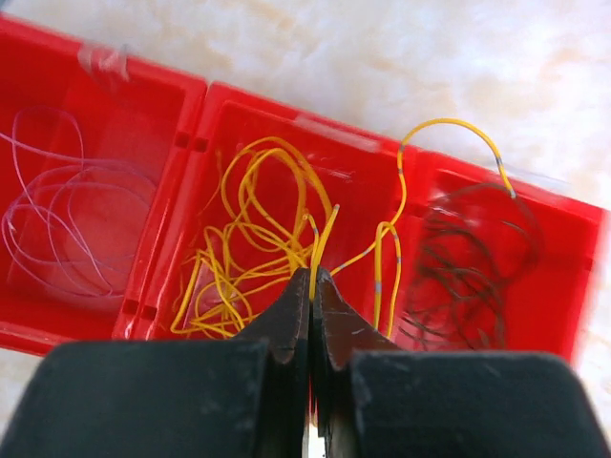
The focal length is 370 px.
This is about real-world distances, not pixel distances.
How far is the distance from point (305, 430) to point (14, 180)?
0.272m

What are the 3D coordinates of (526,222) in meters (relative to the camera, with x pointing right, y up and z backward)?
(0.130, 0.004, -0.223)

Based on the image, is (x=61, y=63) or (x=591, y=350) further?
(x=591, y=350)

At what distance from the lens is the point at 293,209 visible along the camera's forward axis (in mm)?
264

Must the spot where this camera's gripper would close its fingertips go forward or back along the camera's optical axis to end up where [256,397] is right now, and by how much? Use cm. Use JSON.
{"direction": "back", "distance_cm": 11.5}

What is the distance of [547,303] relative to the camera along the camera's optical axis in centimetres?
22.0

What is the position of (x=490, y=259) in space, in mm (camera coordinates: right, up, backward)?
(133, -22, -275)

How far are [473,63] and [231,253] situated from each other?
23.5 cm

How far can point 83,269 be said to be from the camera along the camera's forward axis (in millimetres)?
253

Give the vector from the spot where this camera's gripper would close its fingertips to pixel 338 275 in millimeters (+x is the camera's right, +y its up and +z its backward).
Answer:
(19, -13, -112)

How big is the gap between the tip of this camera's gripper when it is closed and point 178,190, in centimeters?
8.7

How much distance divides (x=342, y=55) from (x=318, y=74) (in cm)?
2.4

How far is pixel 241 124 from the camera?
20.3 cm

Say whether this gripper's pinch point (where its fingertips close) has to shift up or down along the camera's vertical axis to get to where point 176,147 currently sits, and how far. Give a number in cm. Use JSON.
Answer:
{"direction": "up", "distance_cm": 6.1}

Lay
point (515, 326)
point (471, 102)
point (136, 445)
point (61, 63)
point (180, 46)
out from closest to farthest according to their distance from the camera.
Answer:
point (136, 445)
point (61, 63)
point (515, 326)
point (180, 46)
point (471, 102)

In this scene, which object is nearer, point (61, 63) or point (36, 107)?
point (61, 63)

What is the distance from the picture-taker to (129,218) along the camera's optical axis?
25.7 cm

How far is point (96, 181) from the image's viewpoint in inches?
10.04

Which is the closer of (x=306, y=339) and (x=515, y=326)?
(x=306, y=339)

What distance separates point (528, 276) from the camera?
0.778 feet

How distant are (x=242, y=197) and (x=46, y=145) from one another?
14.0cm

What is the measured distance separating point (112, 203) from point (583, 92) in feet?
1.223

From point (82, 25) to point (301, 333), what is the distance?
0.288 meters

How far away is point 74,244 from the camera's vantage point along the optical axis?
25.2 centimetres

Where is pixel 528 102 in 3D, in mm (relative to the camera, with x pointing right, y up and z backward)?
(173, 101, -293)

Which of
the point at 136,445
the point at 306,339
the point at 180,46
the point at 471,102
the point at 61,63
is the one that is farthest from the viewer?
the point at 471,102

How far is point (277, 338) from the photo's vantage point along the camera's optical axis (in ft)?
0.260
